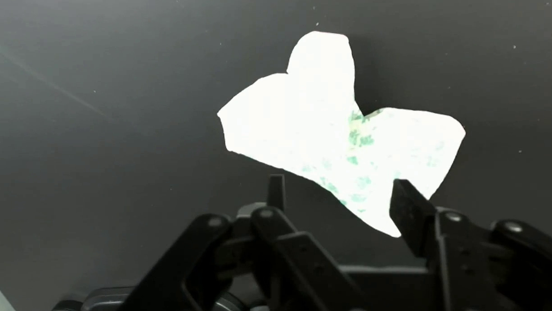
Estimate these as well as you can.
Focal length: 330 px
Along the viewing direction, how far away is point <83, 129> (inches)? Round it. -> 15 in
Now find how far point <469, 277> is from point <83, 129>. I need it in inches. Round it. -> 15 in
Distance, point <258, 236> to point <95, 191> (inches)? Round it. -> 14 in
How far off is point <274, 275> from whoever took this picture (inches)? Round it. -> 4 in
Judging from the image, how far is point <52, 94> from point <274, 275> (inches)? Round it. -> 14 in
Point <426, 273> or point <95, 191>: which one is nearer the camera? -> Point <426, 273>
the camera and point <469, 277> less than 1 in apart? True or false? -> False
